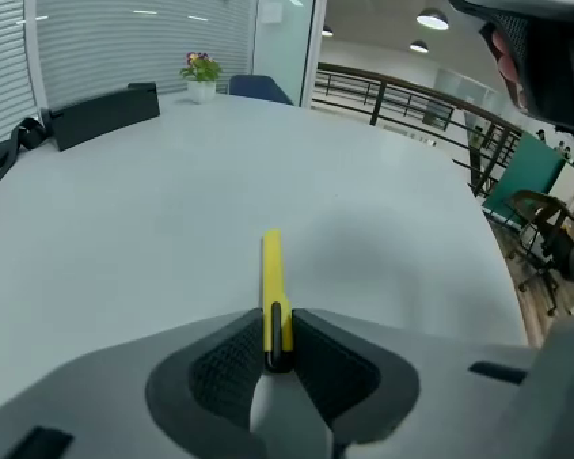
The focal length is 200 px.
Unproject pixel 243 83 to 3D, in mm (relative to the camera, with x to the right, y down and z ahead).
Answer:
(-194, -671, 792)

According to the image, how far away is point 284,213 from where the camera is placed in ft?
0.623

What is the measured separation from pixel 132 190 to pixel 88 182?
0.076m

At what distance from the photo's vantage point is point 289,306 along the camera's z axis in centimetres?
11.9

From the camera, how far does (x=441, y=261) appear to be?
170 millimetres

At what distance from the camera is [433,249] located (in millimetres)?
181

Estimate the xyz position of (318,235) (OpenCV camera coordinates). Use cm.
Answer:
(2.7, 0.5, 17.5)

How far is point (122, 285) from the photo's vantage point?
112 mm

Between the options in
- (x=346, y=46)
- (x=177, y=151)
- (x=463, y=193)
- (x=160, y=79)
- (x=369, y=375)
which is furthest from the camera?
(x=346, y=46)

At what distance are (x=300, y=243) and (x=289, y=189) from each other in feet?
0.264

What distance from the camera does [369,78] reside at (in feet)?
5.414

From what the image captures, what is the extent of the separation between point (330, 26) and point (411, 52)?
1.832m

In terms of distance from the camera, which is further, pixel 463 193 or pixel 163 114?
pixel 163 114

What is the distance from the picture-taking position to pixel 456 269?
16.4 centimetres

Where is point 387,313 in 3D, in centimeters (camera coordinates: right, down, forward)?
(6.8, 5.7, 12.8)

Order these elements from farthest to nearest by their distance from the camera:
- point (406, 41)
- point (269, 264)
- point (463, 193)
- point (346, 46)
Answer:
point (346, 46), point (406, 41), point (463, 193), point (269, 264)

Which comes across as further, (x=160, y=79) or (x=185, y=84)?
(x=185, y=84)

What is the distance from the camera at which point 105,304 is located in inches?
3.92

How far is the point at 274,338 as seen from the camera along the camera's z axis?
0.346 ft

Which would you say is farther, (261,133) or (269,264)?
(261,133)

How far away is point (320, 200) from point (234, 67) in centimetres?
110.1

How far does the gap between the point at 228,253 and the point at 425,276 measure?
0.161 metres

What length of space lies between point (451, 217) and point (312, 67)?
2.081 m
